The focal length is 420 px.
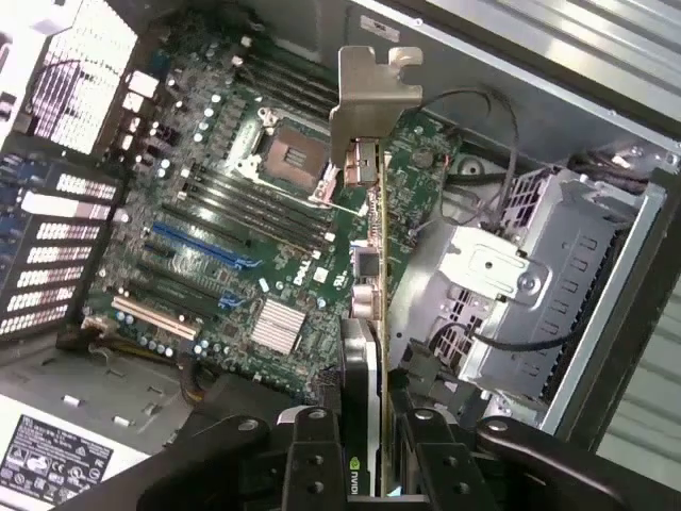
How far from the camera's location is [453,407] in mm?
342

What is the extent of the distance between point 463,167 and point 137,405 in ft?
1.22

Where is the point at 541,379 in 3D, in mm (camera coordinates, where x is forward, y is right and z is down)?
(345, 167, 99)

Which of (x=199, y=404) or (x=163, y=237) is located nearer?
(x=199, y=404)

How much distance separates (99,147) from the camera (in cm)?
37.7

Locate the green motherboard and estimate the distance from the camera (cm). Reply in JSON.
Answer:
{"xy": [246, 245], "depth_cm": 41.2}

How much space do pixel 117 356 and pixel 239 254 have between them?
0.15 metres

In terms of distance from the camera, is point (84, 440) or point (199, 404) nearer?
point (84, 440)

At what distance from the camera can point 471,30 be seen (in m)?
0.26

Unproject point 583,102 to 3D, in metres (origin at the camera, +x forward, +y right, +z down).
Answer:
(0.272, 0.160, -0.104)

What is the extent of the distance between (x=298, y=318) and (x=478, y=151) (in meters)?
0.25

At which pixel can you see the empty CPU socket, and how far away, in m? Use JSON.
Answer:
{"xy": [288, 160], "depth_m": 0.410}

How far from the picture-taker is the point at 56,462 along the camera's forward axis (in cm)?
27.4

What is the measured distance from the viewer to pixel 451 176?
42.4 cm

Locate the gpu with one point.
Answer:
(367,277)

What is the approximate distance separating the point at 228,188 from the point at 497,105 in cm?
25.3

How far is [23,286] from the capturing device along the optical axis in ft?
1.07

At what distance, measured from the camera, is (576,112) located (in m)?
0.28

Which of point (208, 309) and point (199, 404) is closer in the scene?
point (199, 404)

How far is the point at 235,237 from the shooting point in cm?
41.0

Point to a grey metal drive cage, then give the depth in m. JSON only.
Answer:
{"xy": [532, 289], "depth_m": 0.342}
